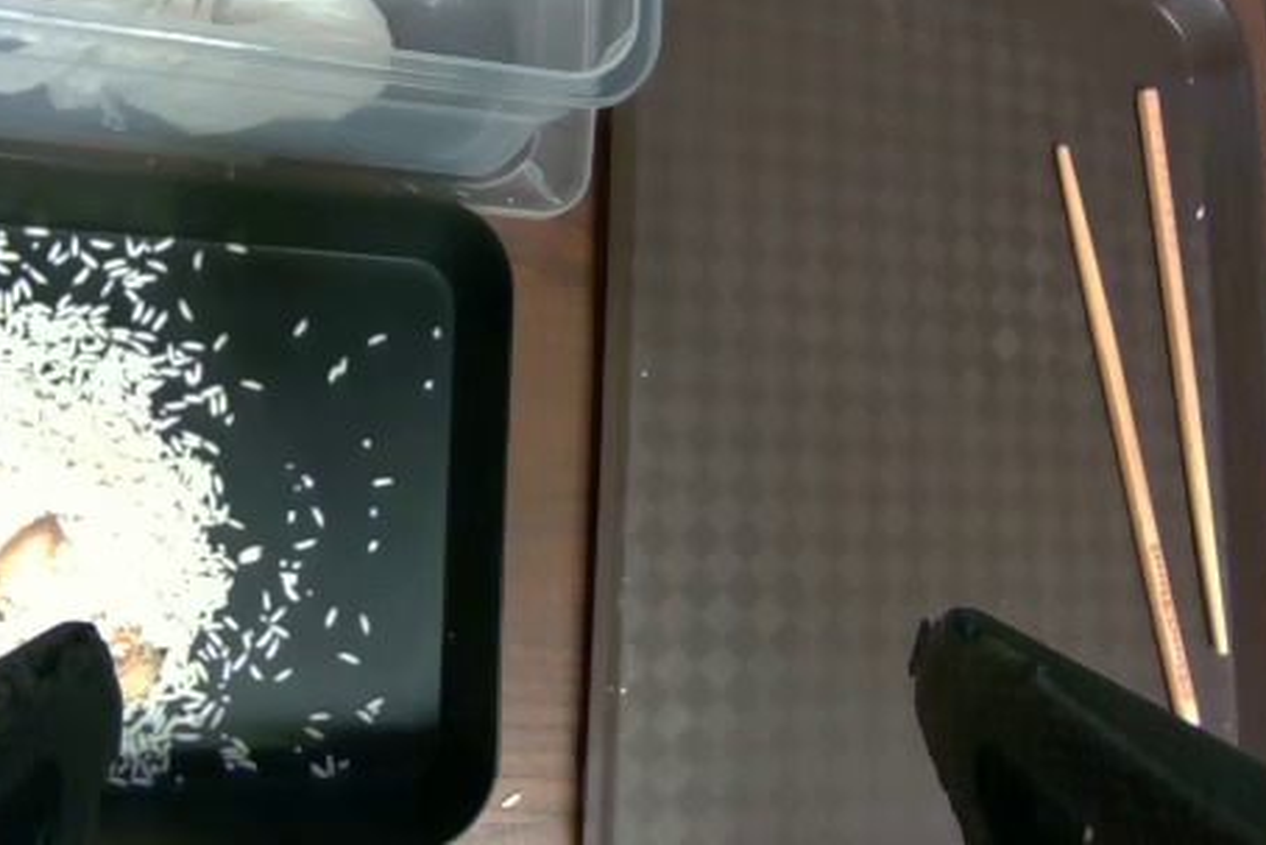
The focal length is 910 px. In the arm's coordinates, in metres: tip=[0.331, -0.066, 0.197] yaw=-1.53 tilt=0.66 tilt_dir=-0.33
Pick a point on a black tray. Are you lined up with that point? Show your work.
Black tray: pixel (386, 269)
Going straight down, the gripper lands at: (332, 542)
Gap right in the picture ≈ 0.015 m
Gap up in the picture ≈ 0.089 m
Picture right, in the arm's axes = (cos(yaw), sin(yaw)) = (cos(-1.53), sin(-1.53)) = (0.041, -0.999)
Picture up, in the arm's axes = (-sin(yaw), cos(yaw)) = (0.999, 0.041)
Move = gap right * picture right + gap up * picture up = 0.015 * (0.041, -0.999) + 0.089 * (0.999, 0.041) = (0.090, -0.011) m
Target = tip + move = (0.331, -0.066) + (0.090, -0.011) = (0.421, -0.077) m
Distance to move = sqrt(0.090^2 + (-0.011)^2) = 0.091 m
Lined up (within 0.02 m)? 0.091 >= 0.02, so no
